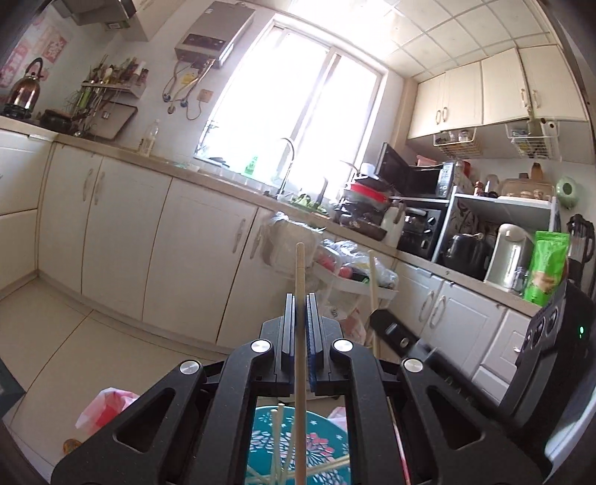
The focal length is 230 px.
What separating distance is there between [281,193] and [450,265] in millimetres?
1005

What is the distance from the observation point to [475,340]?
57.6 cm

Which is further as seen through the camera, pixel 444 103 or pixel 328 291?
pixel 444 103

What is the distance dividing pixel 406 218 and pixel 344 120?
87.3 centimetres

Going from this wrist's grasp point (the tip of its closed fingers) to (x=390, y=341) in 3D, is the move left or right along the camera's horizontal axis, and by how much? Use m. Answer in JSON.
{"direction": "right", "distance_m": 0.062}

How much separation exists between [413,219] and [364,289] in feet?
2.488

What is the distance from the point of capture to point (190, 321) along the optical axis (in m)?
0.906

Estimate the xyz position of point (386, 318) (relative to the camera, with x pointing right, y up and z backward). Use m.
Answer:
(0.064, -0.054, -0.149)

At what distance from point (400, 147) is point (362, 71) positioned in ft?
2.575

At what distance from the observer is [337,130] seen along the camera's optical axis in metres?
1.555

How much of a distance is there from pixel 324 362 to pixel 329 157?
1646 millimetres

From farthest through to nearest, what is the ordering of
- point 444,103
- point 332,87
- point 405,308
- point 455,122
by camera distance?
1. point 332,87
2. point 444,103
3. point 455,122
4. point 405,308

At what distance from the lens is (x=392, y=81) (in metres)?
1.493

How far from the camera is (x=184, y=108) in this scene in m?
1.141

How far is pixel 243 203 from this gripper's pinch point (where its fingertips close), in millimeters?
791

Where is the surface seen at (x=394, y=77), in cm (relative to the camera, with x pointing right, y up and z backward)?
(86.4, 144.8, -149.2)

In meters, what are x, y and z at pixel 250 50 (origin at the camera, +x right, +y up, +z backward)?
(-0.337, 1.419, -1.227)

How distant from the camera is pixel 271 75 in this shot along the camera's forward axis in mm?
1339

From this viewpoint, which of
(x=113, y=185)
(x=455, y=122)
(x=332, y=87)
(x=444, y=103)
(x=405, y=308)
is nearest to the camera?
(x=113, y=185)

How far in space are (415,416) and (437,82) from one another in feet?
6.887

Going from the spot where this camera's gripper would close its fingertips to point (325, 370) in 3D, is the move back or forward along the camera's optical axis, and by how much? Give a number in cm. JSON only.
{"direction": "back", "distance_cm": 5.9}

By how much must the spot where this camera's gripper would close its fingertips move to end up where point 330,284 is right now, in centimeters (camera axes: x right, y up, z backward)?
(11.4, -10.3, -60.7)

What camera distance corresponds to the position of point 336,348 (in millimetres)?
77

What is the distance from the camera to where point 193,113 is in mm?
1172

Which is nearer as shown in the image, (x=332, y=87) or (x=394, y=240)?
(x=394, y=240)

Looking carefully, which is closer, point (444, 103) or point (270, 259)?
point (270, 259)

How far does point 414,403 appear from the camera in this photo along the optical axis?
0.159ft
